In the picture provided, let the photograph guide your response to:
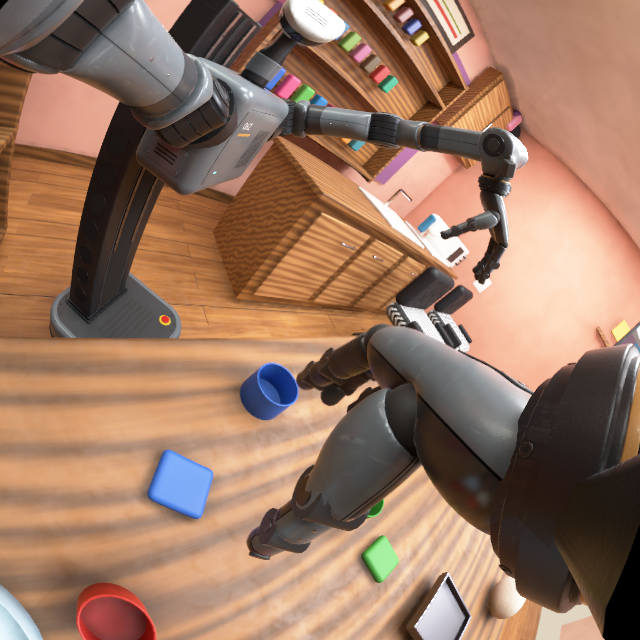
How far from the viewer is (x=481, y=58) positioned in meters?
1.777

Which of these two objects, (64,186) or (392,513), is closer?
(392,513)

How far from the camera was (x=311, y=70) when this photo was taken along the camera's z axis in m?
1.498

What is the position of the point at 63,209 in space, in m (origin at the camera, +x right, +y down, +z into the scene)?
(-1.474, -0.635, 1.120)

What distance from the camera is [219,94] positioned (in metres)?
0.287

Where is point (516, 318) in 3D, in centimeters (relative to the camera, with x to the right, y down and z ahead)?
(228.6, -1.7, 284.8)

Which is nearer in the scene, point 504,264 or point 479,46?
point 479,46

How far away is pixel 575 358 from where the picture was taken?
2348 mm

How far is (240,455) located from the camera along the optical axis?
0.374m

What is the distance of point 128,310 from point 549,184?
4.162 m

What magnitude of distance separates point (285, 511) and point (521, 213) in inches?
152.55

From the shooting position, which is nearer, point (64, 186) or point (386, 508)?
point (386, 508)

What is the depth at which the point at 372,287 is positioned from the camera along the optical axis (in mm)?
2352

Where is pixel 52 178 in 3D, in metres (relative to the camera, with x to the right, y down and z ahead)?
(-1.712, -0.906, 1.133)

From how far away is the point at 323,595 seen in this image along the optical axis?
28.7 centimetres

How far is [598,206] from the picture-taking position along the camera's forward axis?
6.843 feet

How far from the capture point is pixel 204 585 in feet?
0.714

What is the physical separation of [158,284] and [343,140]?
5.757 feet

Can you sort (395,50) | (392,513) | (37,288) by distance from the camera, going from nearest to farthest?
(392,513) < (37,288) < (395,50)

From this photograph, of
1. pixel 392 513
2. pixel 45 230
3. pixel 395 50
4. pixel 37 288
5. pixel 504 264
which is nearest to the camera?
pixel 392 513

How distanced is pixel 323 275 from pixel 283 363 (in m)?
1.333

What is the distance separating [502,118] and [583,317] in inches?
97.01
